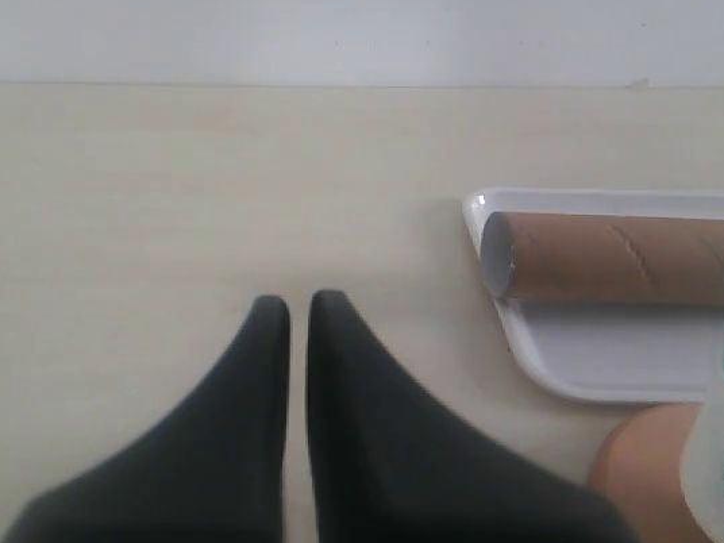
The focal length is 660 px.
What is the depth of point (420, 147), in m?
0.576
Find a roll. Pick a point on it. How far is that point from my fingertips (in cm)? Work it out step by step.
Where the fingertips would meet: at (307, 371), depth ≈ 12.0 cm
Roll: at (546, 257), depth ≈ 37.5 cm
Forward = object depth − fingertip depth = 37.5 − 12.0 = 25.5 cm
Right of the fingertips ≈ 13.8 cm
Down from the fingertips ≈ 0.4 cm
Distance = √(forward² + right² + down²) = √(25.5² + 13.8² + 0.4²) = 29.0 cm
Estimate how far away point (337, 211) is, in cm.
49.0
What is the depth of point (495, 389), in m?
0.350
